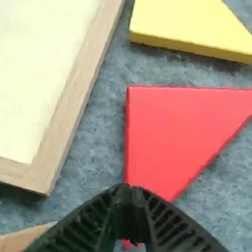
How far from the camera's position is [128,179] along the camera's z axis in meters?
0.14

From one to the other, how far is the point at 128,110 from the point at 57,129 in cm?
3.0

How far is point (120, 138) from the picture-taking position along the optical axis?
0.15 m

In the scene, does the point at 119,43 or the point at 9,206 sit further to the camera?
the point at 119,43

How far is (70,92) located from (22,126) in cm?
2.5

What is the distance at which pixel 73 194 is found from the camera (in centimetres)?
14.6

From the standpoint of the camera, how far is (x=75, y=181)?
0.15 meters

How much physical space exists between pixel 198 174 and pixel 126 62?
6.2 centimetres

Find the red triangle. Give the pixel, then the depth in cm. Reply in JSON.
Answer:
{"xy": [183, 128], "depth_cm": 14.6}

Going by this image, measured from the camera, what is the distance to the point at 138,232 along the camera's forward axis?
112mm

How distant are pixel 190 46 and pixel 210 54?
11 mm

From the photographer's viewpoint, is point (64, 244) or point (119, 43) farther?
point (119, 43)

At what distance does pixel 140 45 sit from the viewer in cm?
16.8

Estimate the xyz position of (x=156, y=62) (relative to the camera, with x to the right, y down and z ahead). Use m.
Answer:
(0.015, -0.031, 0.166)

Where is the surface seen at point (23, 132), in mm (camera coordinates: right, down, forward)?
(-43, 3, 151)

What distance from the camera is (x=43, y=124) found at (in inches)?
6.03

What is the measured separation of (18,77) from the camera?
158mm

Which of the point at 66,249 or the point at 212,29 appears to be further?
the point at 212,29
